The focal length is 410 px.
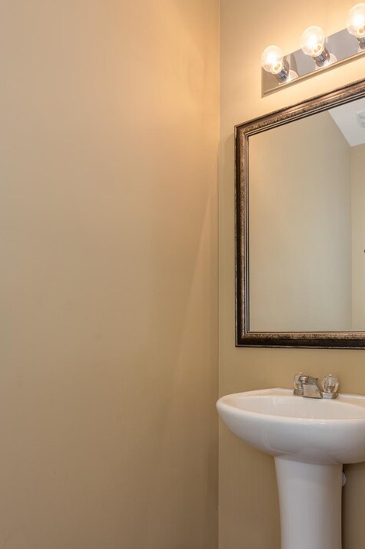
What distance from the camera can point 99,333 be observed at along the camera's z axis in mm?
1229

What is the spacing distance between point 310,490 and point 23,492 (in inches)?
31.5

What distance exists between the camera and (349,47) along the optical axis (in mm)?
1440

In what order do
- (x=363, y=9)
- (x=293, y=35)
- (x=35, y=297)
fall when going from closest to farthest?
(x=35, y=297)
(x=363, y=9)
(x=293, y=35)

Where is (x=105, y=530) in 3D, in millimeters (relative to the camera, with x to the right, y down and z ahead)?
(-230, 764, 1207)

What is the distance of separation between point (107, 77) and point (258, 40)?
759mm

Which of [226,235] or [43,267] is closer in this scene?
[43,267]

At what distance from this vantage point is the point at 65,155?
118 cm

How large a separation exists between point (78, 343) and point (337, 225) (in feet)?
3.22

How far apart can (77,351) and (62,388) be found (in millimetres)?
107

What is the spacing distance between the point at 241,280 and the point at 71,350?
0.79 meters

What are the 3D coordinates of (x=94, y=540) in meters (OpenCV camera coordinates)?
(-0.25, 0.77, 1.17)

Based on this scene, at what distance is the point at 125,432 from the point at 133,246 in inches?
23.5

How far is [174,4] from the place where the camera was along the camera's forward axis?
5.33ft

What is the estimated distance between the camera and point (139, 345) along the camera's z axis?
1365 millimetres

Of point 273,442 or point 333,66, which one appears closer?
point 273,442

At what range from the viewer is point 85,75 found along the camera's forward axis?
1254 mm

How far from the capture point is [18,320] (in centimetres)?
104

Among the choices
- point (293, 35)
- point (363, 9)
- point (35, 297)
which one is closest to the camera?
point (35, 297)

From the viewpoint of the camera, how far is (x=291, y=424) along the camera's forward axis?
41.2 inches

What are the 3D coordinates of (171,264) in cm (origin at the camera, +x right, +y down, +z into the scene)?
(-4, -3, 153)

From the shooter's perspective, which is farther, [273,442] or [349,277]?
[349,277]

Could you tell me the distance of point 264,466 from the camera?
1562 millimetres
